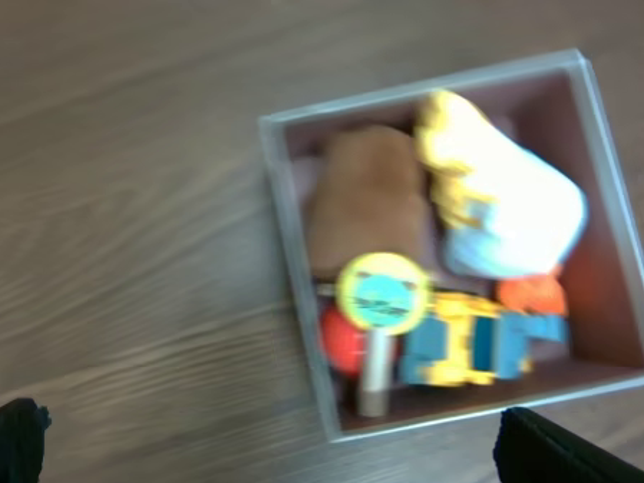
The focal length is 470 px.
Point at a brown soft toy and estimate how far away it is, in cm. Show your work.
Location: (365, 208)
Edges: (360, 130), (367, 253)
Apparent span = √((367 - 360)² + (253 - 130)²) = 123 px
Real span ≈ 7.6 cm
Depth = focal length × real span / apparent span = 470 × 7.6 / 123 = 29.0 cm
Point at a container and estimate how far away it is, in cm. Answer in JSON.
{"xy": [534, 93], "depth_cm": 30.3}
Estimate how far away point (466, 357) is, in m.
0.271
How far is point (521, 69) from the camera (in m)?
0.275
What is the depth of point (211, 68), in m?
0.374
